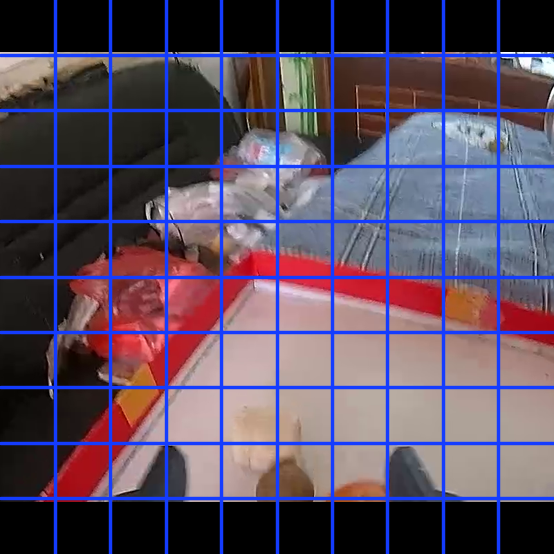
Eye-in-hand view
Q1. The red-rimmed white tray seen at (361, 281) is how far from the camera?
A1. About 252 millimeters.

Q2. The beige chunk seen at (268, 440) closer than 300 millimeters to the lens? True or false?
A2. True.

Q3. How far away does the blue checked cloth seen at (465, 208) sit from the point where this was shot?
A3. About 389 millimeters.

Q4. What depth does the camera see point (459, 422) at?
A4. About 181 millimeters.

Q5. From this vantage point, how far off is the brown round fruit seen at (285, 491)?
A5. About 137 millimeters.

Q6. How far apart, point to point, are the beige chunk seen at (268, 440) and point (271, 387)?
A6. About 53 millimeters.

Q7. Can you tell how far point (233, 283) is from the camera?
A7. About 255 millimeters.

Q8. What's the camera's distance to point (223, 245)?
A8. About 821 millimeters.

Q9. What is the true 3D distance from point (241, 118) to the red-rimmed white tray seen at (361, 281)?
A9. About 1548 millimeters.

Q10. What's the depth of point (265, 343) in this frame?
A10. About 235 millimeters.

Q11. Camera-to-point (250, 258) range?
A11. About 266 millimeters.

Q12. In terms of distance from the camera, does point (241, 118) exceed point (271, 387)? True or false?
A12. True.

